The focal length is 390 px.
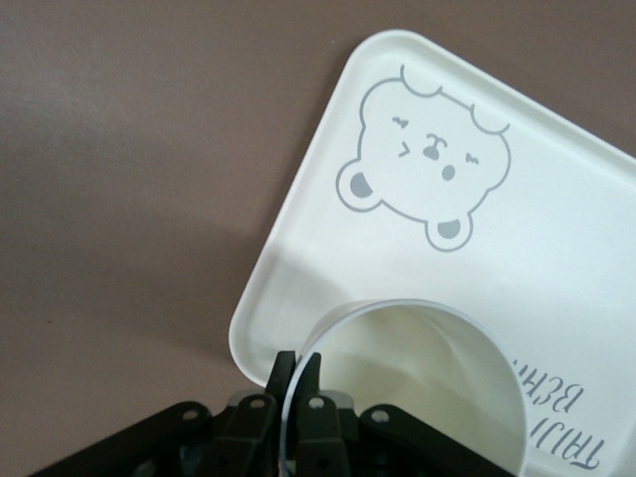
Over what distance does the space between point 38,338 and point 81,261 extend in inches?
2.00

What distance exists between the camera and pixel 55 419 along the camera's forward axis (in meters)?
0.22

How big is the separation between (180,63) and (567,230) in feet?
0.86

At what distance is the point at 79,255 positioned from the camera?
21.7 cm

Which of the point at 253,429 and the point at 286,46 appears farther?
the point at 286,46

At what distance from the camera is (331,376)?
0.20 metres

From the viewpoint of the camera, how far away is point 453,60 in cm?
21.9

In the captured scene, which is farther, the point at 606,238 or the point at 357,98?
the point at 606,238

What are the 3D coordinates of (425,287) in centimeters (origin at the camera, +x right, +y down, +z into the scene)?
(6.6, 2.8, 24.4)

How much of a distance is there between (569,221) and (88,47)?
1.014ft

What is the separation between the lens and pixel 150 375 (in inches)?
9.01

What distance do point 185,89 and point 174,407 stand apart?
0.565 feet

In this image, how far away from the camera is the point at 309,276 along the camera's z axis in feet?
0.76

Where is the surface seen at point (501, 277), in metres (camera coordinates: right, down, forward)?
(0.118, 0.023, 0.252)

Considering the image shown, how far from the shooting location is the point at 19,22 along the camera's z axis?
201 millimetres

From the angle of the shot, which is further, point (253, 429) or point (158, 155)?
point (158, 155)

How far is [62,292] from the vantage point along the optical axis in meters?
0.22

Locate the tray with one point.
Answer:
(556,229)
